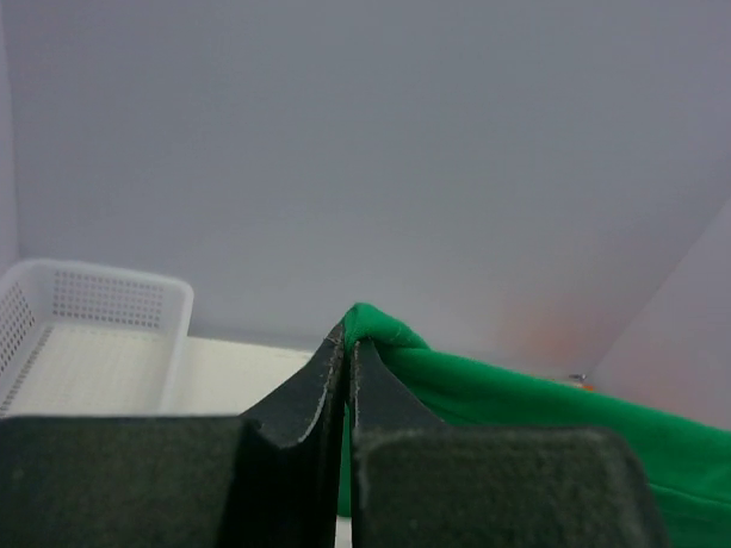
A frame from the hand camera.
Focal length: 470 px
1. Depth to point column 642, row 372, please. (Unit: millimetres) Format: JSON
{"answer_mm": 997}
2. Does point column 452, row 22 or point column 163, row 303 sit farther from the camera? Format: JSON
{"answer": "point column 163, row 303"}
3. Which of these two is further from the camera: point column 514, row 296, point column 581, row 134? Format: JSON
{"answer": "point column 514, row 296"}
4. How distant is point column 514, row 296 from point column 452, row 22? (Unit: millimetres) Format: JSON
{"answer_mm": 524}
5. What is the true 3D distance from point column 163, row 303 to point column 642, row 372? (Unit: millimetres) Format: JSON
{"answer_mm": 979}
6. Less than 300 millimeters between the lens and point column 218, row 193? Format: JSON
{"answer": false}
7. More than 1700 millimeters between the camera and point column 106, row 280? Format: JSON
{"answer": false}
